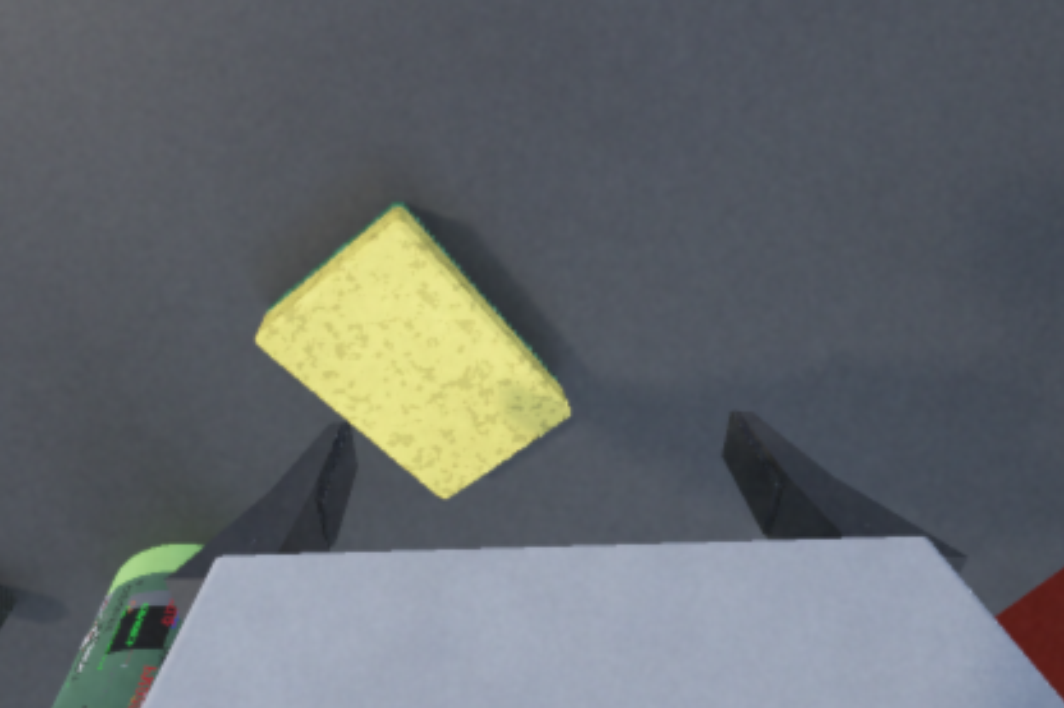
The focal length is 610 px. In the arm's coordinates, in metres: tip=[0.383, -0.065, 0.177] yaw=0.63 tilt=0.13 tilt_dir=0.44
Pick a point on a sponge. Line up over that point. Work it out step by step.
Sponge: at (413, 354)
Where the gripper would land: (497, 307)
Error right in the picture ~ -0.033 m
Error up in the picture ~ -0.002 m
Picture right, in the arm's axes = (cos(yaw), sin(yaw)) = (cos(0.63), sin(0.63)) = (0.808, 0.589)
Picture up, in the arm's axes = (-sin(yaw), cos(yaw)) = (-0.589, 0.808)
Move = error right * picture right + error up * picture up = -0.033 * (0.808, 0.589) + (-0.002) * (-0.589, 0.808) = (-0.025, -0.021) m
New position = tip + move = (0.383, -0.065) + (-0.025, -0.021) = (0.358, -0.086) m
Length of the move = sqrt((-0.025)**2 + (-0.021)**2) = 0.033 m
Lined up before the move (within 0.02 m)? 0.033 >= 0.02, so no
